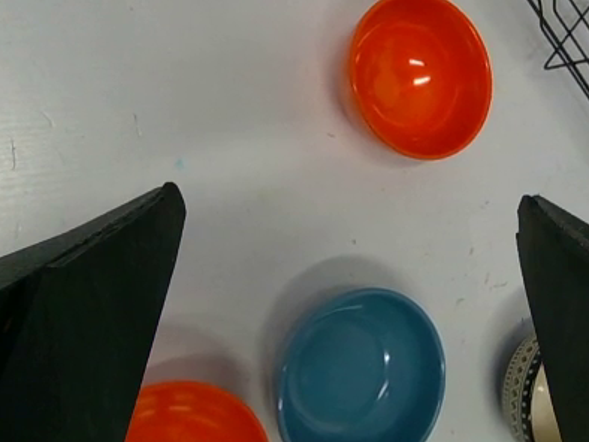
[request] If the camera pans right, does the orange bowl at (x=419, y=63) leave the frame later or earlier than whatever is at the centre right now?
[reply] later
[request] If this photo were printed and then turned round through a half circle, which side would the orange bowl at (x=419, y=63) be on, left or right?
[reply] left
